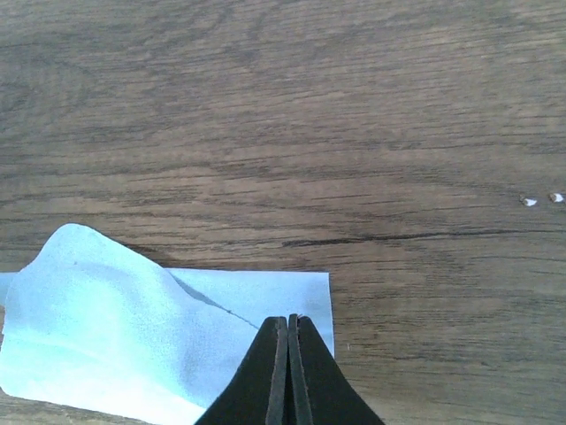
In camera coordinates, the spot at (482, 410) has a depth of 10.6 cm.
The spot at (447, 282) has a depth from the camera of 11.3 cm.
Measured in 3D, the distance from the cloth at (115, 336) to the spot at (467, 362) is 12.5 cm.
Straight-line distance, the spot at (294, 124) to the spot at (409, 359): 9.1 cm.
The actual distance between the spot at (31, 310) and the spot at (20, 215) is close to 4.2 cm.
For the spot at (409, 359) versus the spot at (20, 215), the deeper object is the spot at (20, 215).
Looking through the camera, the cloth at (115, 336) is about 13.2 cm away.
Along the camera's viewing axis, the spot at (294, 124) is 13.0 cm out.
